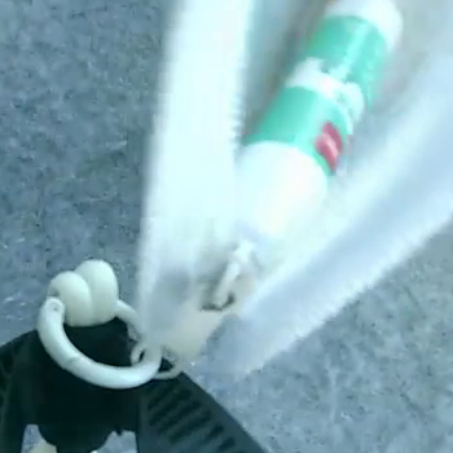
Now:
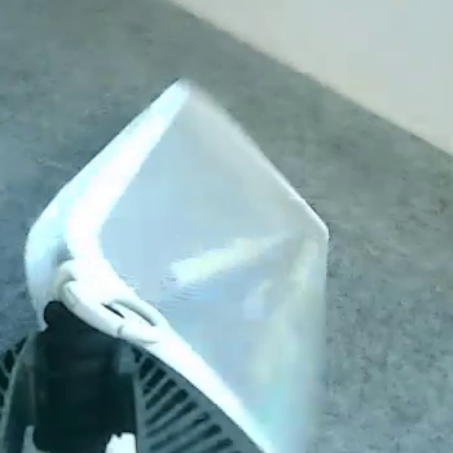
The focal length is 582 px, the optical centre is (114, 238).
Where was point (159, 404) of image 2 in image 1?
on the gripper
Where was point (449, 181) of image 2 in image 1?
out of view
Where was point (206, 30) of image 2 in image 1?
out of view
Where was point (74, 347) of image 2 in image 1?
moved
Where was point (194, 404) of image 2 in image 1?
on the gripper
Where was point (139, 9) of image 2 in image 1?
out of view
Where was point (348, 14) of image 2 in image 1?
out of view
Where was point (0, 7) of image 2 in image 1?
out of view
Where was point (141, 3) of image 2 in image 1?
out of view
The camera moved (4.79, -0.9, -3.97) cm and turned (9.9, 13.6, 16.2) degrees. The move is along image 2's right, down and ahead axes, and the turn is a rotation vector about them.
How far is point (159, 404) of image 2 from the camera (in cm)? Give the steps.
Match in image 1: it moves with the camera, so can't triangulate
Estimated depth: about 10.3 cm
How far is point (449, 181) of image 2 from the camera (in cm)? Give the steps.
Match in image 1: out of view, so can't triangulate
Estimated depth: about 43.9 cm
